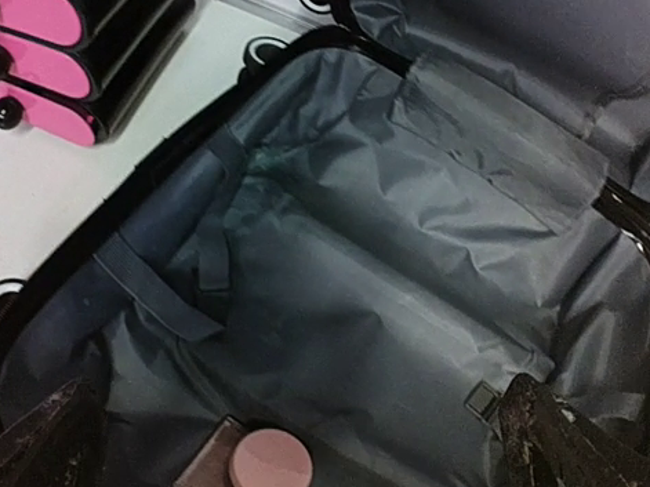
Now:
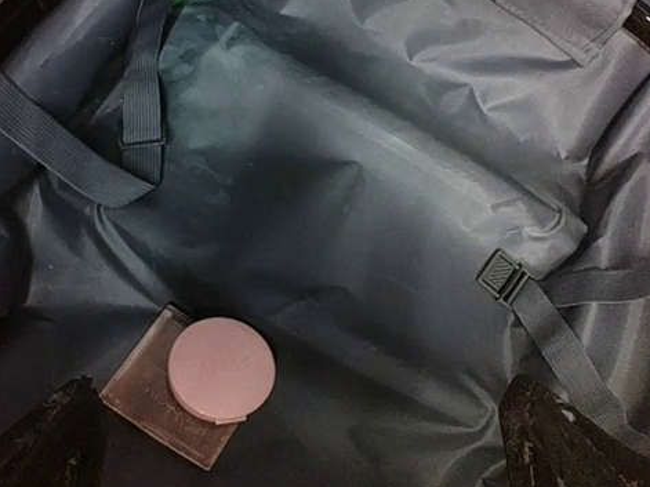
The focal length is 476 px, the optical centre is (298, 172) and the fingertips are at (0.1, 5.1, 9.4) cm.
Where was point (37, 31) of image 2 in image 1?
[147, 202]
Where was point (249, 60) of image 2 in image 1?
[296, 226]
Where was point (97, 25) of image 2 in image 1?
[190, 199]
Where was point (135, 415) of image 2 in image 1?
out of view
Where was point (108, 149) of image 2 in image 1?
[185, 293]
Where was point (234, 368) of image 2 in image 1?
[280, 466]
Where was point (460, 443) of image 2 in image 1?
out of view
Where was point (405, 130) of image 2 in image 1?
[413, 289]
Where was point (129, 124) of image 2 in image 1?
[204, 275]
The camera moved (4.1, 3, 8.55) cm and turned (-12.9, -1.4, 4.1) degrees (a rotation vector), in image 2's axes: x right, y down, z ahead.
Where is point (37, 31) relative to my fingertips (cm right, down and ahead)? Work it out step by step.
Match in image 1: (147, 202)
Lens distortion: too large to triangulate
Depth by eye ≈ 20.9 cm
Right of the camera ≈ -13.2 cm
Down from the camera ≈ -7.2 cm
From the fingertips = (right, down, depth) - fingertips = (-13.2, -7.2, 20.9) - (0.1, 5.1, 9.4) = (-13.3, -12.3, 11.5) cm
Between the fingers? no
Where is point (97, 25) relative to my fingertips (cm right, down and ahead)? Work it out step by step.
Match in image 1: (190, 199)
Lens distortion: too large to triangulate
Depth by eye ≈ 23.4 cm
Right of the camera ≈ -10.9 cm
Down from the camera ≈ -8.0 cm
From the fingertips = (right, down, depth) - fingertips = (-10.9, -8.0, 23.4) - (0.1, 5.1, 9.4) = (-11.0, -13.1, 14.0) cm
Between the fingers? no
